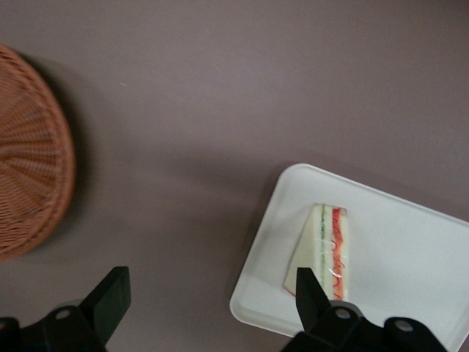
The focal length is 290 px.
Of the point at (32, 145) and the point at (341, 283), the point at (341, 283) is higher.
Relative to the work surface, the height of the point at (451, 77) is 0.0 cm.
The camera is 39.4 cm above the work surface.
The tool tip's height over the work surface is 24.5 cm.
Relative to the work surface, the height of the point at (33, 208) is 1.5 cm.
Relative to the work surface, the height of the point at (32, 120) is 1.5 cm.
